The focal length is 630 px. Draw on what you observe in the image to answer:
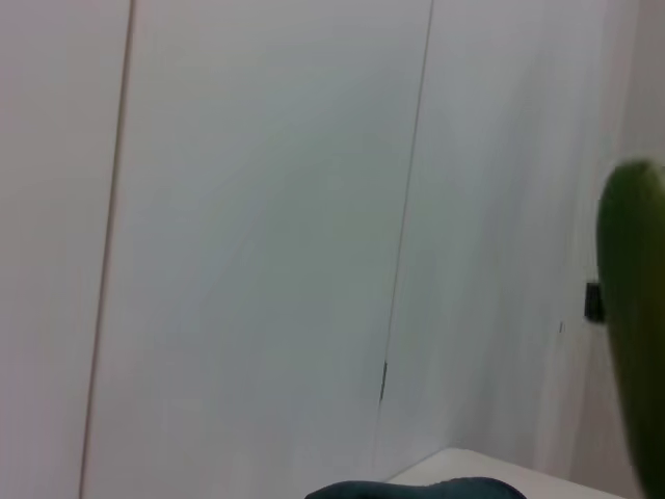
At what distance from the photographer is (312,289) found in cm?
54.9

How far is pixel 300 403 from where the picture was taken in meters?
0.561

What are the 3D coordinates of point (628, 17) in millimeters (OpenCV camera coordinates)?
(657, -512, 1388)

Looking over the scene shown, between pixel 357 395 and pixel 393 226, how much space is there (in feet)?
0.579

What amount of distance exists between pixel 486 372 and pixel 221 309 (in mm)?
593

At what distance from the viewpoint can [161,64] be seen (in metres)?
0.387

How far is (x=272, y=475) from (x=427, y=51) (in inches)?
17.41

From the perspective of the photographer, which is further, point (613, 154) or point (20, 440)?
point (613, 154)

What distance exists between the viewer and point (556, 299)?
1207mm

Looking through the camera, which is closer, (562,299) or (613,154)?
(562,299)

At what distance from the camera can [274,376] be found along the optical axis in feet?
1.719

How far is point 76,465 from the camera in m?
0.378

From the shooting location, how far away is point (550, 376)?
124.6 centimetres

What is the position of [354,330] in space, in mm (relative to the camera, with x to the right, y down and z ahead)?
(29, 76, 619)

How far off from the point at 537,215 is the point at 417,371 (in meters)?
0.425

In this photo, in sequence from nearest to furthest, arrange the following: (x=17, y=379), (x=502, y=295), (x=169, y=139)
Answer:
(x=17, y=379) → (x=169, y=139) → (x=502, y=295)

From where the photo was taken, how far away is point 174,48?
1.288 feet

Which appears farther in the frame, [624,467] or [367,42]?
[624,467]

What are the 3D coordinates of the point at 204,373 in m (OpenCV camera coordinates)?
(-0.087, 0.087, 0.455)

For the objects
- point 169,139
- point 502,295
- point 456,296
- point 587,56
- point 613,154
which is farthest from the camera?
point 613,154

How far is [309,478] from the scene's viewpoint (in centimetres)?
59.2

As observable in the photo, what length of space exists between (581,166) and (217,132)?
97.2 centimetres

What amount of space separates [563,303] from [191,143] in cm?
102.4
